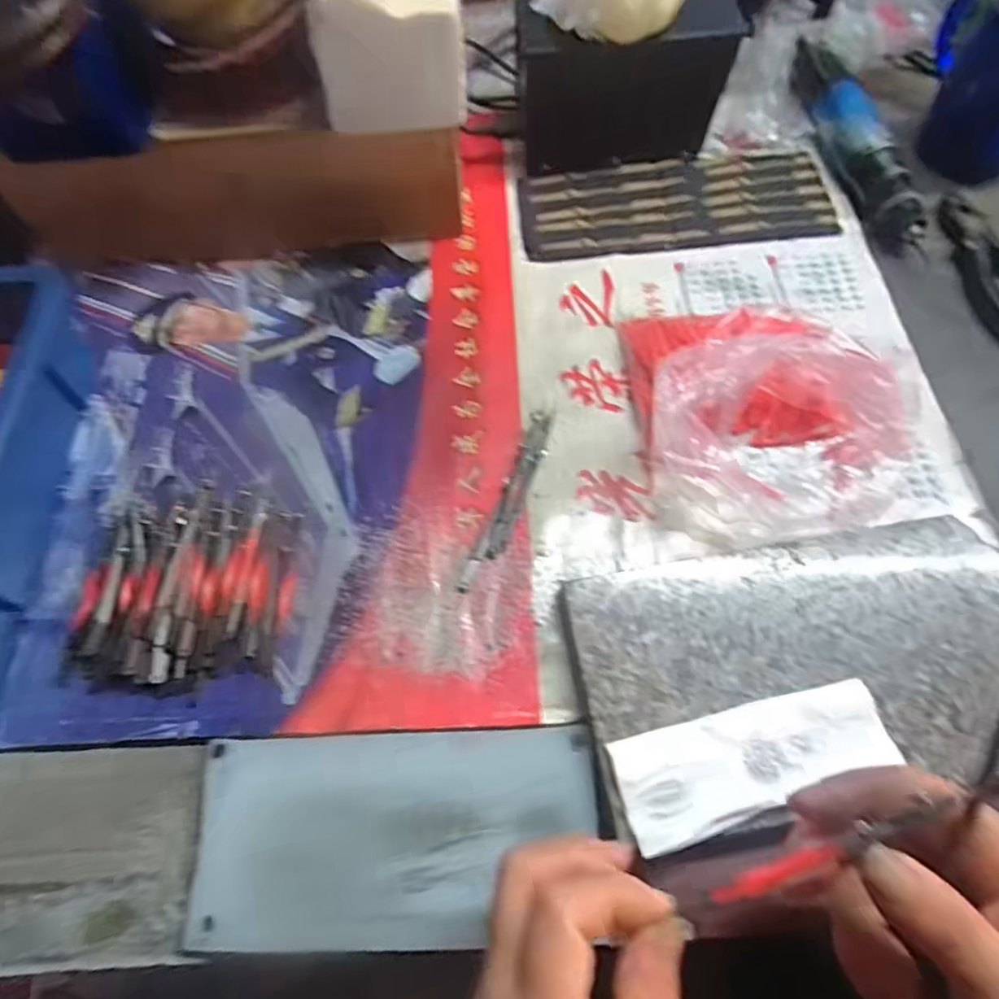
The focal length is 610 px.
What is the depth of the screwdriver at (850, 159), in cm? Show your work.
Edges: (800, 38), (909, 249)
Actual size parallel to the image plane ≈ 18.8 cm
Apparent size = √((909 − 800)² + (249 − 38)²) = 237 px
Depth = focal length × actual size ÷ apparent size = 610 × 18.8 ÷ 237 = 48.4 cm
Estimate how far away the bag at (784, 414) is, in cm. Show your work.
Edges: (632, 410), (914, 410)
Actual size parallel to the image plane ≈ 17.2 cm
Apparent size = 914 − 632 = 282 px
Depth = focal length × actual size ÷ apparent size = 610 × 17.2 ÷ 282 = 37.2 cm
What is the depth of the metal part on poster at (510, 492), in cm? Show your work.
Edges: (550, 410), (467, 591)
Actual size parallel to the image plane ≈ 12.5 cm
Apparent size = √((550 − 467)² + (591 − 410)²) = 199 px
Depth = focal length × actual size ÷ apparent size = 610 × 12.5 ÷ 199 = 38.3 cm
